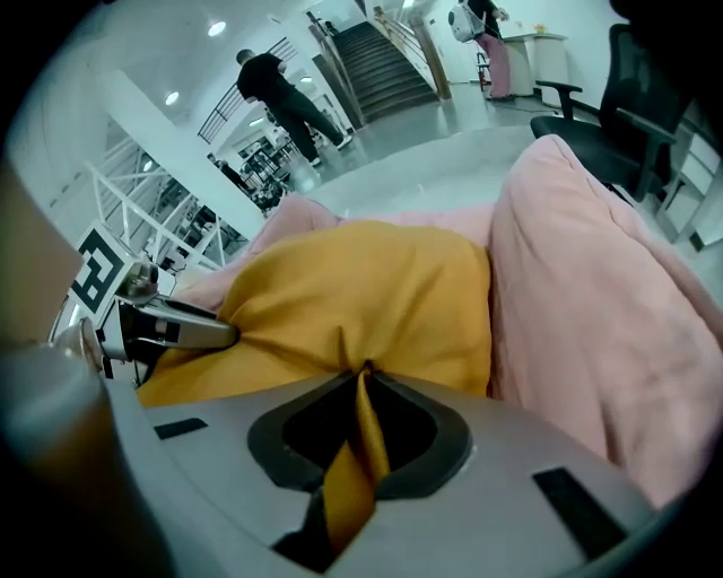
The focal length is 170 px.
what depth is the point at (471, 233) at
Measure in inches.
10.4 in
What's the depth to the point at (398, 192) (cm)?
118.9 cm
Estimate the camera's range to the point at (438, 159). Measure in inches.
37.4 in
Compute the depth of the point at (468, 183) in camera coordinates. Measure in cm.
92.4 cm
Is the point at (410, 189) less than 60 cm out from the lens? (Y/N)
N
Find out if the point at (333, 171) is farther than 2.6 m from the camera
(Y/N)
N
